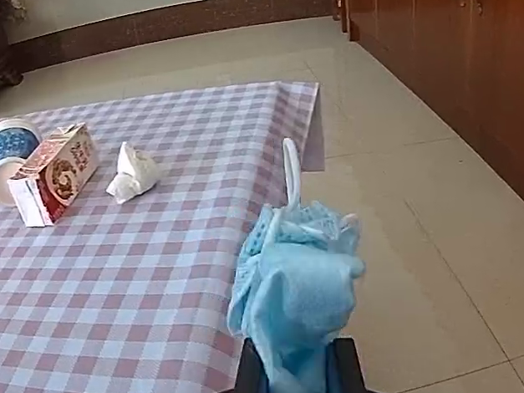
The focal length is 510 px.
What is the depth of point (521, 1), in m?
0.95
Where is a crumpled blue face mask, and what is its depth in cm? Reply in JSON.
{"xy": [297, 289], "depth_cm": 10.4}
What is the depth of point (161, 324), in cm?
31.5
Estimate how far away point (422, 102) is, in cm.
167.1
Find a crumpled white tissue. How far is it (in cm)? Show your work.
Position in the image: (134, 174)
Edge pixels: (117, 201), (145, 153)
Size in the image = √((145 − 117)² + (201 − 153)²) = 56 px
True size ≈ 4.9 cm
Depth = focal length × true size ÷ size in the image = 510 × 4.9 ÷ 56 = 44.6 cm
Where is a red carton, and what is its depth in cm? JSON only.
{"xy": [54, 176], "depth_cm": 43.4}
